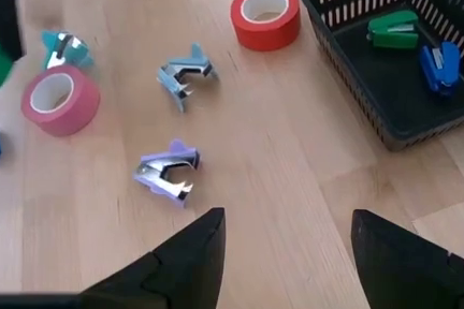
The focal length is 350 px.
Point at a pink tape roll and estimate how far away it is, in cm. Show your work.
Position in the image: (61, 97)
Edges: (34, 78), (87, 123)
Size in pixels = √((87 - 34)² + (123 - 78)²) = 70 px
Real size ≈ 6.4 cm
Distance from the camera = focal length · real size / size in pixels = 350 · 6.4 / 70 = 32.0 cm
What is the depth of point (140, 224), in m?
0.266
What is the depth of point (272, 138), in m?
0.279
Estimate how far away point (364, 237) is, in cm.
9.5
